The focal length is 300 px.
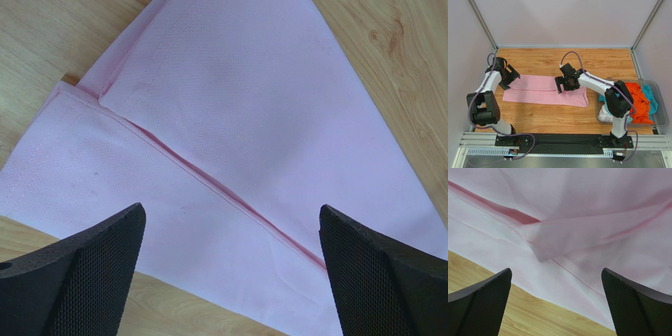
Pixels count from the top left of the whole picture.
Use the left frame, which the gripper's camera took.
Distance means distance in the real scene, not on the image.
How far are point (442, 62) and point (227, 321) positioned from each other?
31.7 centimetres

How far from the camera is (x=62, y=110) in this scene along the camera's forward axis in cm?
17.8

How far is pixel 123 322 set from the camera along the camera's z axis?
0.910 feet

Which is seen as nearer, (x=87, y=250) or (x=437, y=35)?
(x=87, y=250)

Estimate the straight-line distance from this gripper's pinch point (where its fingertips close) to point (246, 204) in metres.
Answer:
0.105

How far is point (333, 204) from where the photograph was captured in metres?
0.283

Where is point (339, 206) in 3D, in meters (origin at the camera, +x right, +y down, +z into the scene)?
(0.111, 0.037, 0.287)

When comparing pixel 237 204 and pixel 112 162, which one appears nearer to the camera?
pixel 112 162

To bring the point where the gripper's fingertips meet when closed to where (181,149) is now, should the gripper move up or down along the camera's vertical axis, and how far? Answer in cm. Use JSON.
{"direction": "up", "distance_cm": 3.3}

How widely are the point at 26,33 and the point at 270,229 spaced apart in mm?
223

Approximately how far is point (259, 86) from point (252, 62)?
17mm

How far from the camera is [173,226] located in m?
0.242

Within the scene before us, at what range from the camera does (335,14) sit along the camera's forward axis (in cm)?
19.8

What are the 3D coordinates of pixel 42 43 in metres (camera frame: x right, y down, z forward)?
(-0.095, -0.065, 0.161)

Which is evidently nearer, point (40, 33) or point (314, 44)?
point (40, 33)

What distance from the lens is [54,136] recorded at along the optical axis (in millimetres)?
184

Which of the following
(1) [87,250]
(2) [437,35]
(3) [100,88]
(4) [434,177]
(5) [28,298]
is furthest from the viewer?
(4) [434,177]

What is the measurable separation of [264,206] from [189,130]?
0.320ft

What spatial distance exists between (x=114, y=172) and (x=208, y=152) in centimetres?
6.6

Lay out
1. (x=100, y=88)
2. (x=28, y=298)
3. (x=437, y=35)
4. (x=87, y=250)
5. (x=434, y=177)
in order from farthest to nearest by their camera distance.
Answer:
1. (x=434, y=177)
2. (x=437, y=35)
3. (x=100, y=88)
4. (x=87, y=250)
5. (x=28, y=298)

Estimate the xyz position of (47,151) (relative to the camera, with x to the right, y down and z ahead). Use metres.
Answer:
(-0.108, -0.010, 0.187)

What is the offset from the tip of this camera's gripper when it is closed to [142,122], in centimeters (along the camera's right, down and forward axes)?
(-5.6, -4.9, 4.6)

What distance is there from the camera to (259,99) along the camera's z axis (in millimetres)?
211

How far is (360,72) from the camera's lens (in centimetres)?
22.4

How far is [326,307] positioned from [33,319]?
371 millimetres

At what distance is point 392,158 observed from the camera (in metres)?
0.277

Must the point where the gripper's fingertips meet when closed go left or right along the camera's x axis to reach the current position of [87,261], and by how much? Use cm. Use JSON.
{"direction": "left", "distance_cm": 4.4}
